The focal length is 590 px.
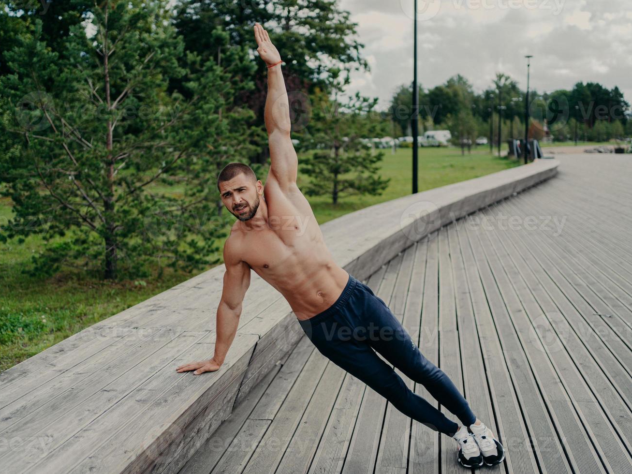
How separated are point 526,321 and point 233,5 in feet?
66.0

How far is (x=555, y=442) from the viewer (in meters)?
3.03

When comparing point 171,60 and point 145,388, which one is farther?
point 171,60

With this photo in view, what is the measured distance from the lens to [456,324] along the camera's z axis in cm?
506

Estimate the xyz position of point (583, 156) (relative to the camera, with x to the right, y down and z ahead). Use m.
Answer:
(13.24, -3.96, 28.84)

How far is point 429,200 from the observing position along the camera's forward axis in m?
10.8

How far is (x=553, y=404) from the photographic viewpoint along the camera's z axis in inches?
137

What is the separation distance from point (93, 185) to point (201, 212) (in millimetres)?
1451

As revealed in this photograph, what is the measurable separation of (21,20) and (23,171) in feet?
61.5

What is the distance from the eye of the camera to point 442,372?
111 inches

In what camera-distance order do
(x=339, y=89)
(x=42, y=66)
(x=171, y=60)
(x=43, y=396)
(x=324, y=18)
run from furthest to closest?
(x=324, y=18) → (x=339, y=89) → (x=171, y=60) → (x=42, y=66) → (x=43, y=396)

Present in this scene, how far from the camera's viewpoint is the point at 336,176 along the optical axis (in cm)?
1629

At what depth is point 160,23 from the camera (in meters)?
25.7

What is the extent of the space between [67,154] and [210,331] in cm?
491

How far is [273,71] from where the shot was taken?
2.87 metres

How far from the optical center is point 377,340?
2777 mm

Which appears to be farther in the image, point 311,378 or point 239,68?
point 239,68

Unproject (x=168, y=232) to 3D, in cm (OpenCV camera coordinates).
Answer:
(-202, -6, 810)

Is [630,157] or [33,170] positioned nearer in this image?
[33,170]

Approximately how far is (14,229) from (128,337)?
14.5 ft

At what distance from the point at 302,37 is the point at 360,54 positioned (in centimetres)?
358

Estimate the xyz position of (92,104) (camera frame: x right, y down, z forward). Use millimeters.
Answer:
(-3075, -1828, 8144)

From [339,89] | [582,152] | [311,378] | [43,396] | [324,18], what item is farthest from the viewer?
[582,152]
